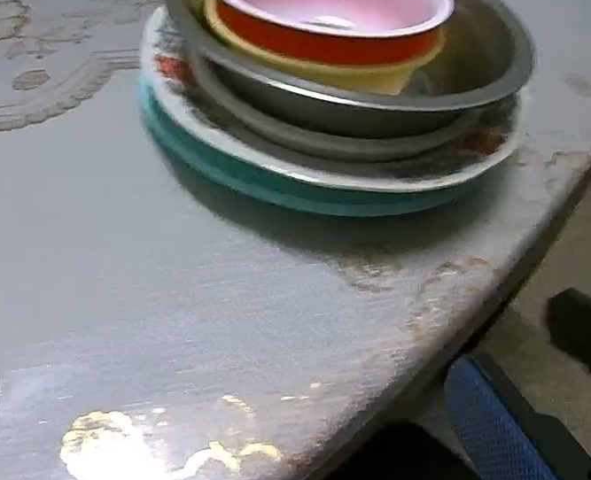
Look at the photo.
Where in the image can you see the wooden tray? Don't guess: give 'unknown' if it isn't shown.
unknown
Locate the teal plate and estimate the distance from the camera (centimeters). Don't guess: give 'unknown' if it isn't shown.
296,189, 21.5 cm
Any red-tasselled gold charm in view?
Nope.
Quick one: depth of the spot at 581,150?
28.3 cm.
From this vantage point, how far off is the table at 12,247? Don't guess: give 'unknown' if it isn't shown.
19.5 cm.
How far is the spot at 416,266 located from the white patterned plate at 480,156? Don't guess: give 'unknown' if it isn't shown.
5.7 cm.
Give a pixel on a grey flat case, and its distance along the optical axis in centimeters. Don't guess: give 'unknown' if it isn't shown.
unknown
